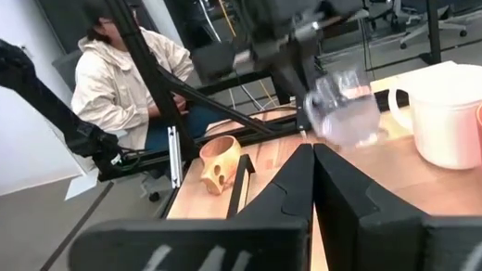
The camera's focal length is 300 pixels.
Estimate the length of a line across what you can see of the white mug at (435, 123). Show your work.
Physical span: about 10.9 cm
Opposite edges: (425, 159), (452, 65)
Span in pixels = sqrt((452 - 425)^2 + (159 - 65)^2) = 98 px
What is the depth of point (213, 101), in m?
0.783
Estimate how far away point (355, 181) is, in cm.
7.5
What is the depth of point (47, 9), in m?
2.776
